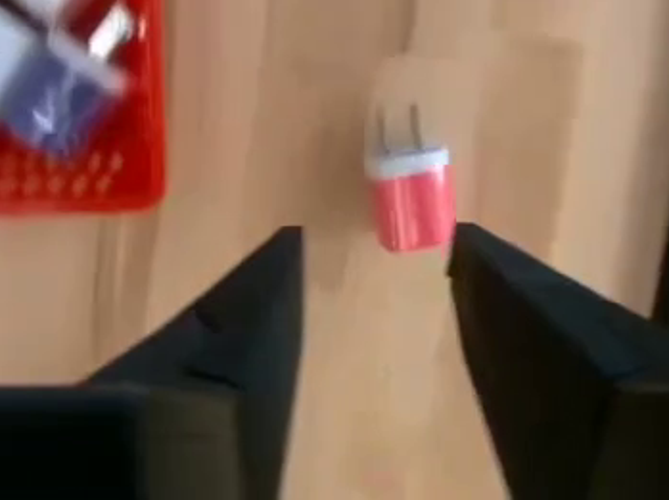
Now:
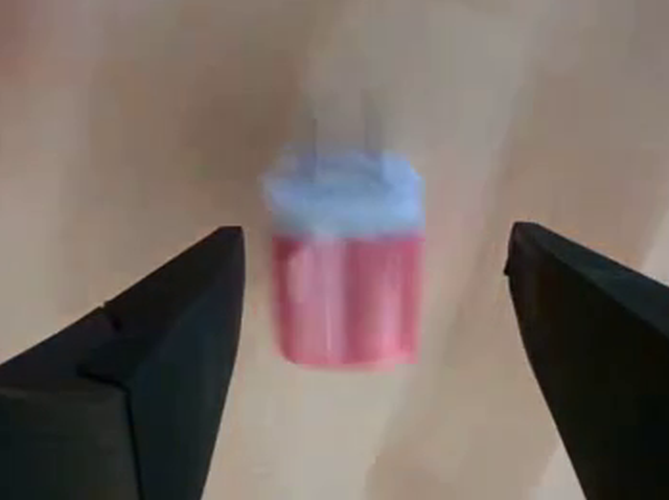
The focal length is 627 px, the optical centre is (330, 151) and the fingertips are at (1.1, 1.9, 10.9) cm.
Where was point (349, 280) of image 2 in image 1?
[417, 198]
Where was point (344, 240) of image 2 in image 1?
[410, 176]
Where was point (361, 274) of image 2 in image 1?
[423, 194]
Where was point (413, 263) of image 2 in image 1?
[448, 183]
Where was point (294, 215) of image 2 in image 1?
[381, 172]
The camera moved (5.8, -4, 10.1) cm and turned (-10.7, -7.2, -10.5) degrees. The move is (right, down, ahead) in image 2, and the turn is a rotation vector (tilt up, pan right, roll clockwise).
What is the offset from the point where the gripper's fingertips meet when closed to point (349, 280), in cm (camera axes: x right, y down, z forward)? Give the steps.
Same point in image 1: (417, 198)
Lens distortion: small
Corrected for the turn = (417, 198) rotated by (10.7, 7.2, 10.5) degrees = (500, 104)
Shift in y = 104 - 280 = -176 px
Pixels from centre = 104 - 151 = -47 px
Depth = (focal length * move down - pixels from centre * move ahead) / shift = (627 * (-4) - (-47) * 10.1) / (-176) = (-2508 - (-474.7)) / (-176) = -2033.3 / (-176) = 11.6 cm
Right of the camera = (x - centre x) * depth / focal length = (349 - 330) * 11.6 / 627 = 0.4 cm
Down from the camera = (y - centre y) * depth / focal length = (280 - 151) * 11.6 / 627 = 2.4 cm
From the fingertips = (right, down, depth) - fingertips = (0.4, 2.4, 11.6) - (1.1, 1.9, 10.9) = (-0.7, 0.5, 0.7) cm
Between the fingers? yes
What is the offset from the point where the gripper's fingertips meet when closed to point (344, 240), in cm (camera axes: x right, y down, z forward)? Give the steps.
Same point in image 1: (410, 176)
Lens distortion: small
Corrected for the turn = (410, 176) rotated by (10.7, 7.2, 10.5) degrees = (497, 80)
Shift in y = 80 - 240 = -160 px
Pixels from centre = 80 - 151 = -71 px
Depth = (focal length * move down - pixels from centre * move ahead) / shift = (627 * (-4) - (-71) * 10.1) / (-160) = (-2508 - (-717.1)) / (-160) = -1790.9 / (-160) = 11.2 cm
Right of the camera = (x - centre x) * depth / focal length = (344 - 330) * 11.2 / 627 = 0.3 cm
Down from the camera = (y - centre y) * depth / focal length = (240 - 151) * 11.2 / 627 = 1.6 cm
From the fingertips = (right, down, depth) - fingertips = (0.3, 1.6, 11.2) - (1.1, 1.9, 10.9) = (-0.8, -0.3, 0.3) cm
Between the fingers? yes
